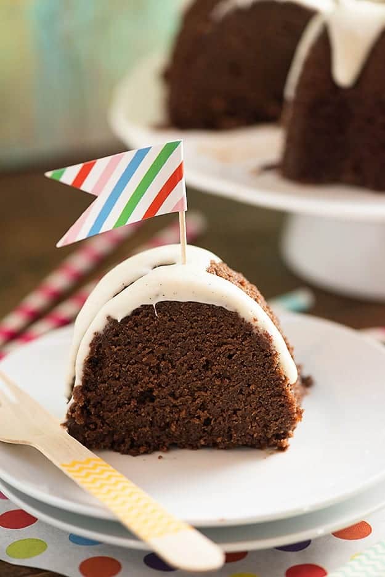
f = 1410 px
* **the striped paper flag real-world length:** 5.1 cm
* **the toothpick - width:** 0.2 cm
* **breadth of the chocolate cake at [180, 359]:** 8.4 cm
